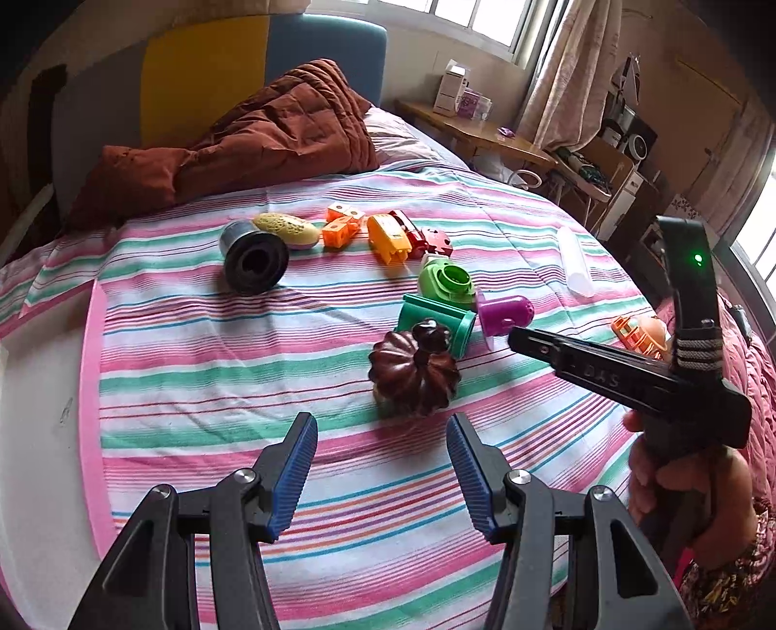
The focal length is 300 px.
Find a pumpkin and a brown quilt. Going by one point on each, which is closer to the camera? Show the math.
Pumpkin: at (414, 376), depth ≈ 18.5 cm
Brown quilt: at (251, 141), depth ≈ 30.6 cm
Compare the depths: 18.5 < 30.6
Answer: pumpkin
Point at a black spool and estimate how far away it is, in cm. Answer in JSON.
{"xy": [253, 259], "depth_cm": 22.6}
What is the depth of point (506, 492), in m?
0.072
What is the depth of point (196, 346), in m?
0.199
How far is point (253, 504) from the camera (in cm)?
6.7
